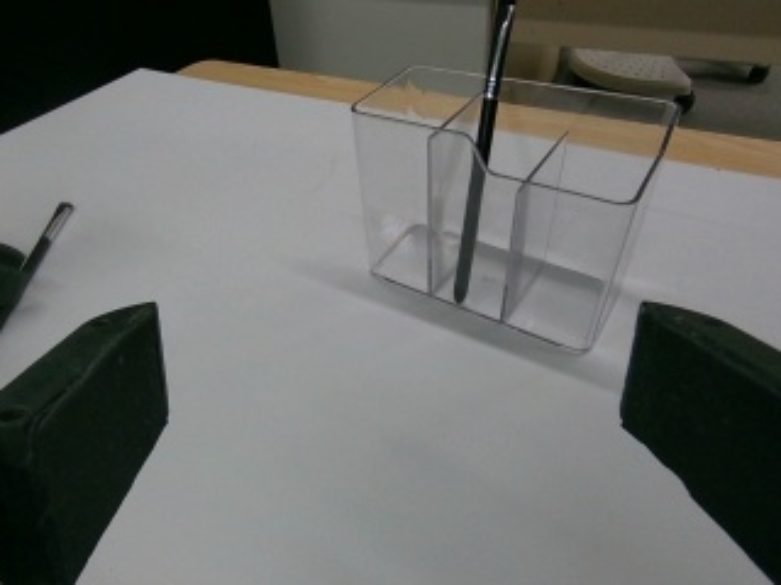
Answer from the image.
Determine whether the organizer is wider than 2 inches. yes
